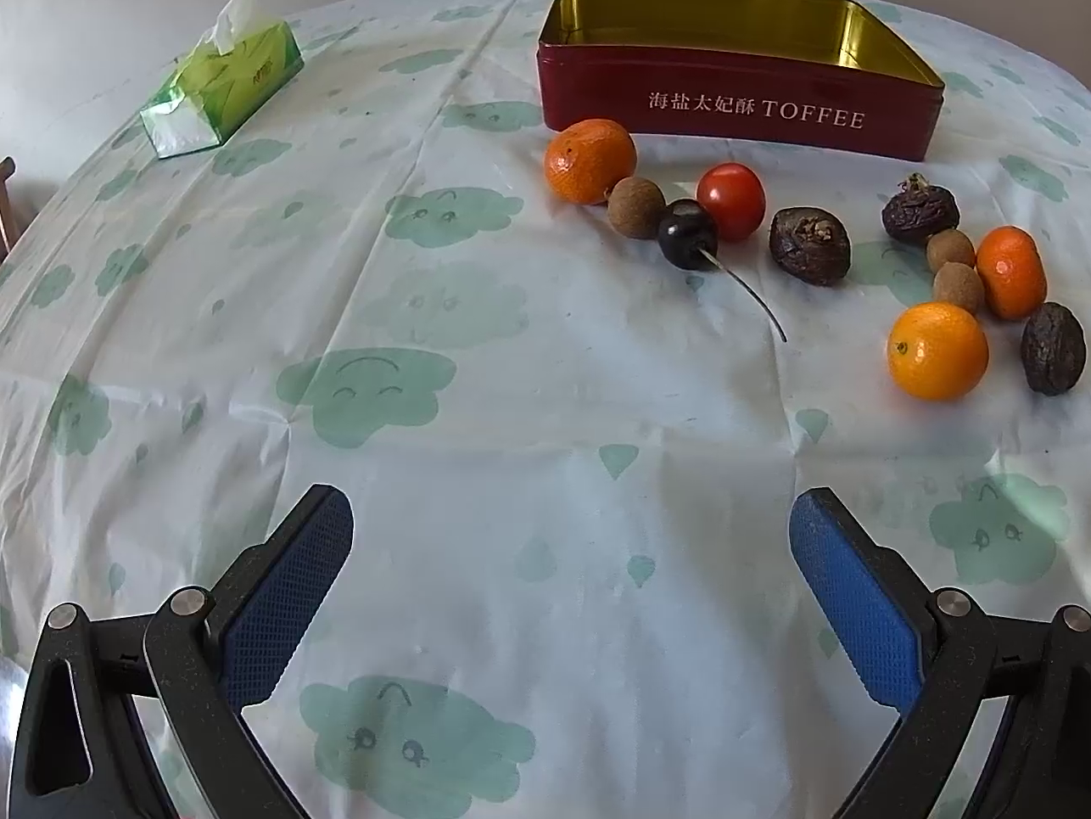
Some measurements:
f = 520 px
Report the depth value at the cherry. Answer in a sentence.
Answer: Seen from the camera, the cherry lies at a depth of 0.189 m.
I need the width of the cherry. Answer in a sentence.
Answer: From the image, the width of the cherry is estimated at 0.024 m.
